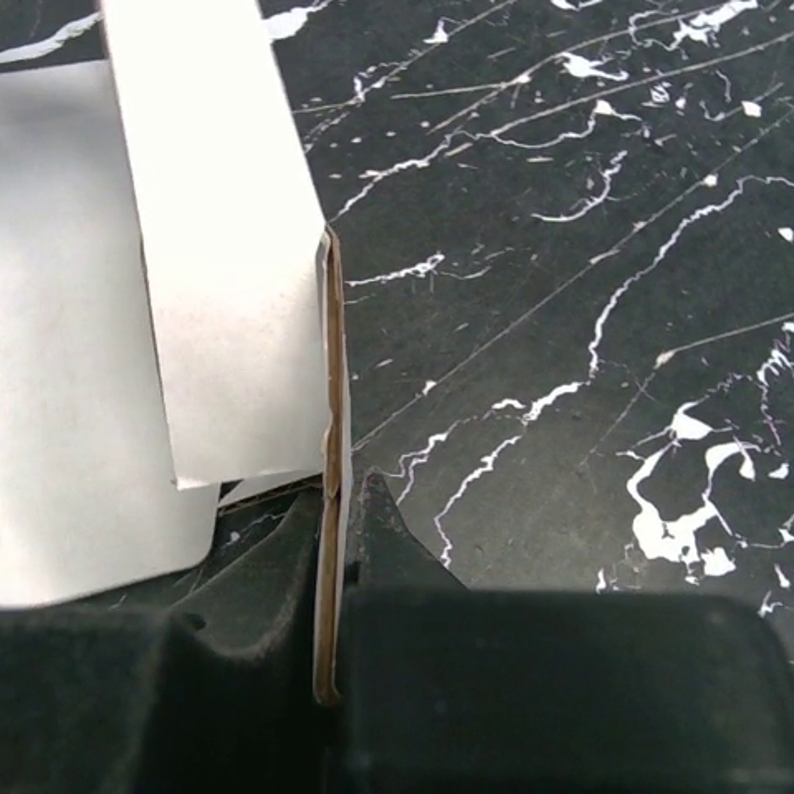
[request] Which way should I jog the tool to line it up with the paper box at column 43, row 346, left or right?
[reply] left
[request] How far ahead, along the approach direction, is the paper box at column 43, row 346 from the gripper fingers? Measure in centimetres. Number only.
[reply] 3.9
